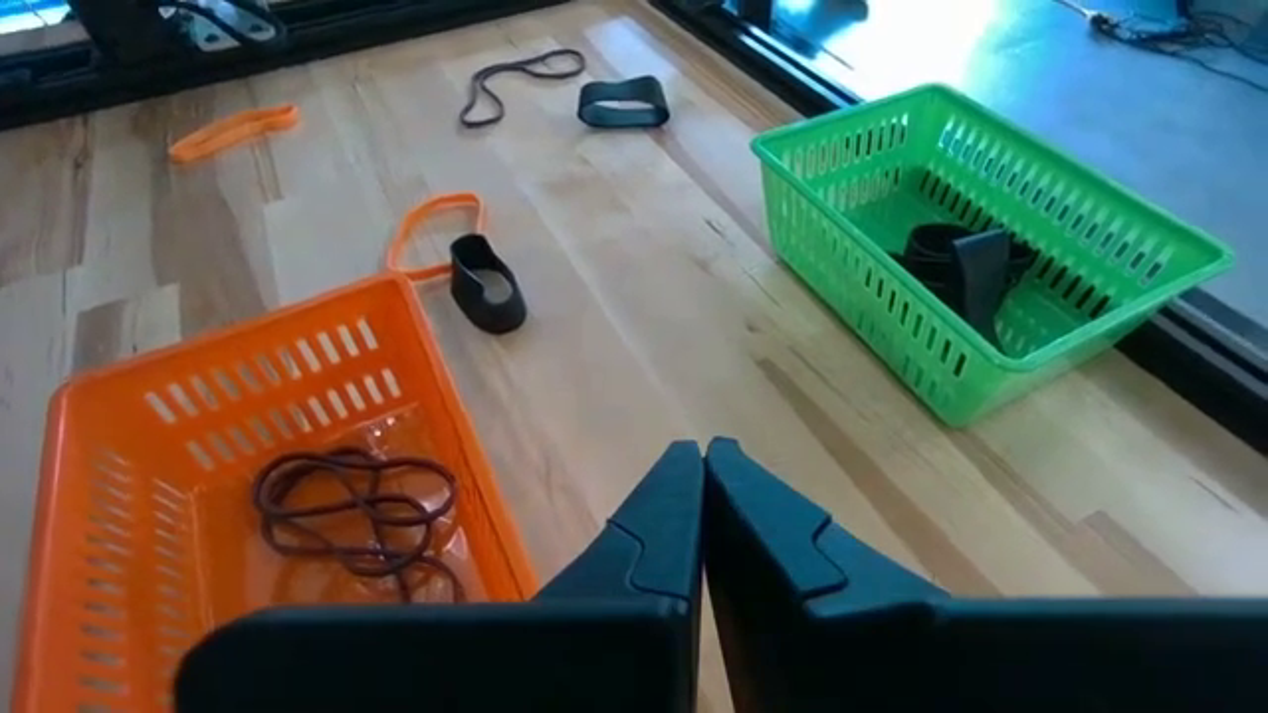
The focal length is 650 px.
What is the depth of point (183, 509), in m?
0.227
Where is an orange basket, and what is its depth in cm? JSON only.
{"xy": [155, 565], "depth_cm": 20.0}
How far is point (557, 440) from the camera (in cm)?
25.2
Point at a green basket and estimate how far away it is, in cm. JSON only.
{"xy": [914, 159], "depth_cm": 33.0}
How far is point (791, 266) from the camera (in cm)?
30.7
